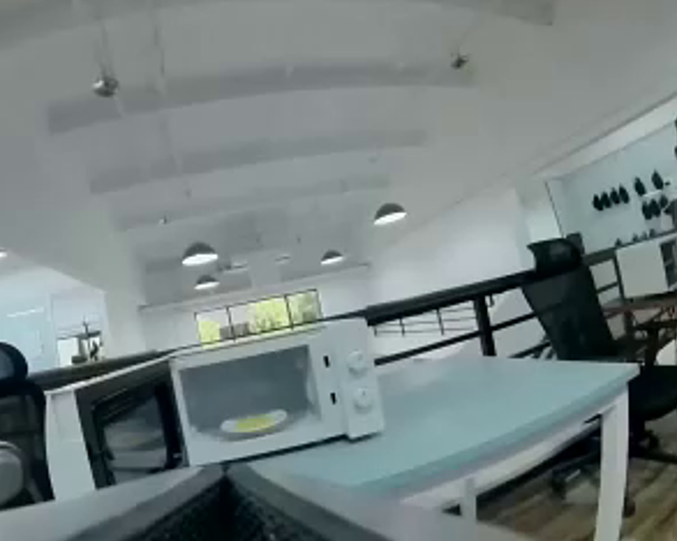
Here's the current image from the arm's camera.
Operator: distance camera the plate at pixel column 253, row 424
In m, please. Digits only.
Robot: 0.72
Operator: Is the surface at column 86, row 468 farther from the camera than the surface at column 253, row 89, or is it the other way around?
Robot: surface at column 253, row 89
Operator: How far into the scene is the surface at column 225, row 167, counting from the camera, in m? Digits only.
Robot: 4.35
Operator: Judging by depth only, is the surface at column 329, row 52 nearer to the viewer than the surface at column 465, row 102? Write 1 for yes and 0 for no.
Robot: 1
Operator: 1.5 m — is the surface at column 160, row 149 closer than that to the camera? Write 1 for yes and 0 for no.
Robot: 0
